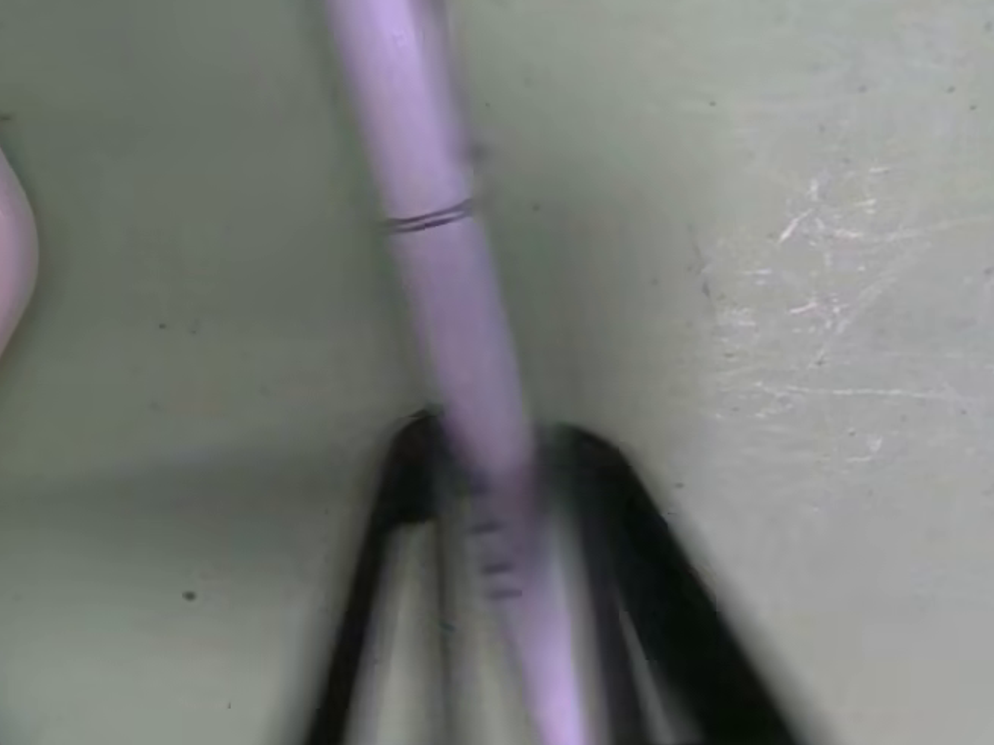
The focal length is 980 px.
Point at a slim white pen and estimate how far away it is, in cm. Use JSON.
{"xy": [381, 5], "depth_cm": 9.7}
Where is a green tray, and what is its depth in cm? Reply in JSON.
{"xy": [941, 187], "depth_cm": 11.1}
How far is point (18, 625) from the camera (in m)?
0.136
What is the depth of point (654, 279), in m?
0.115
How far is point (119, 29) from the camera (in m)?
0.101
